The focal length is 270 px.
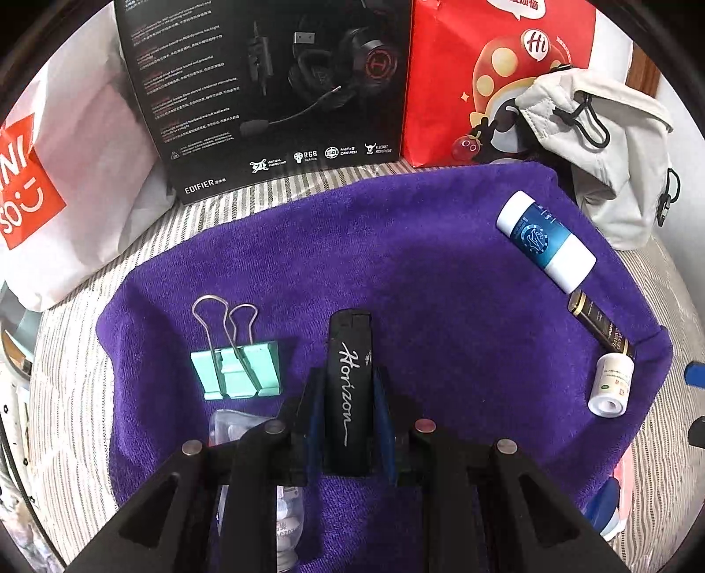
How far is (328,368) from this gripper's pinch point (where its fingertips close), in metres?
0.01

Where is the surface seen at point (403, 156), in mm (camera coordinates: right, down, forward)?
(53, -143, 229)

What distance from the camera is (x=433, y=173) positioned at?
0.526ft

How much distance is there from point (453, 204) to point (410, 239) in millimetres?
45

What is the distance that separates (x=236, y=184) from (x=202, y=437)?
0.20 meters

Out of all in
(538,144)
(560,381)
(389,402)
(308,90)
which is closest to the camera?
(389,402)

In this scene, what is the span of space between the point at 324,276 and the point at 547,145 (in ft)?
0.71

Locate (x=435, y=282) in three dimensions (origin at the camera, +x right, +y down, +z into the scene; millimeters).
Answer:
(52, -13, 155)

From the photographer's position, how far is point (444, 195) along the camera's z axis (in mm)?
168

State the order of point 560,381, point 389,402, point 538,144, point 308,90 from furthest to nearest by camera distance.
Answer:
1. point 538,144
2. point 308,90
3. point 560,381
4. point 389,402

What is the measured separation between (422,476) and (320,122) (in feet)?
0.76

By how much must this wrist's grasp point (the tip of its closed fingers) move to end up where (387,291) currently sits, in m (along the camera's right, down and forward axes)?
(0.022, -0.043, 0.022)

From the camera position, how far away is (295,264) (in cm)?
15.6

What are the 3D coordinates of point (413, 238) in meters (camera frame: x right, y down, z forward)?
(0.043, -0.044, 0.171)

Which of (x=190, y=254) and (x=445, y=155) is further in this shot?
(x=445, y=155)

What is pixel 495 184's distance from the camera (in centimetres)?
17.2

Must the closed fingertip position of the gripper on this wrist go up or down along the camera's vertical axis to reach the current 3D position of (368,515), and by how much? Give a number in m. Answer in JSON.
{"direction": "down", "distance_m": 0.060}

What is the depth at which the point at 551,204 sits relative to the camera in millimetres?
173

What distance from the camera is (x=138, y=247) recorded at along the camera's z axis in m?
0.19

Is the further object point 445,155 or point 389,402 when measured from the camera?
point 445,155

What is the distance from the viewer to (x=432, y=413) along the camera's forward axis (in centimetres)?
11.9

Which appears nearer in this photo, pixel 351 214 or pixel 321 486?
pixel 321 486

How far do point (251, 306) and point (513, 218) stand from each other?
178 millimetres

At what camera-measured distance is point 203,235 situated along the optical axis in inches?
5.31

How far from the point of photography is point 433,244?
6.65 inches

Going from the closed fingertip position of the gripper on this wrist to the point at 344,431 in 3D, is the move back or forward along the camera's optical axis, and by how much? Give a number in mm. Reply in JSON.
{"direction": "back", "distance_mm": 25}

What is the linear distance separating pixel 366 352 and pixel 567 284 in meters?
0.14
